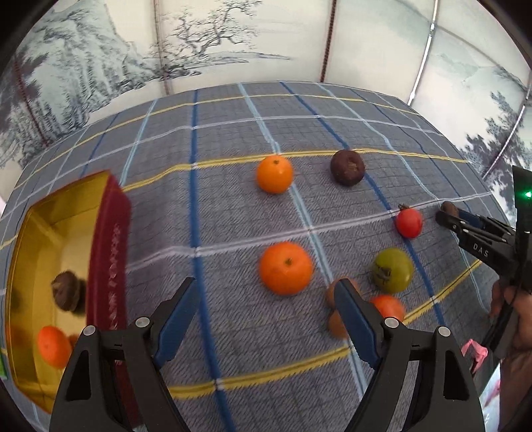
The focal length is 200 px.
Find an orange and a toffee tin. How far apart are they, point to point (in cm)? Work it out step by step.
Orange: pixel (286, 268), depth ≈ 13.4 cm
Toffee tin: pixel (110, 239), depth ≈ 13.6 cm
Gap in the image plane ≈ 14.7 cm
Depth gap = 13.6 - 13.4 = 0.2 cm
Distance = sqrt(gap in the image plane^2 + depth gap^2) = sqrt(14.7^2 + 0.2^2) = 14.7 cm
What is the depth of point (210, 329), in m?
0.132
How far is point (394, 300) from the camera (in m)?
0.122
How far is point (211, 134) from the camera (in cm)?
26.8
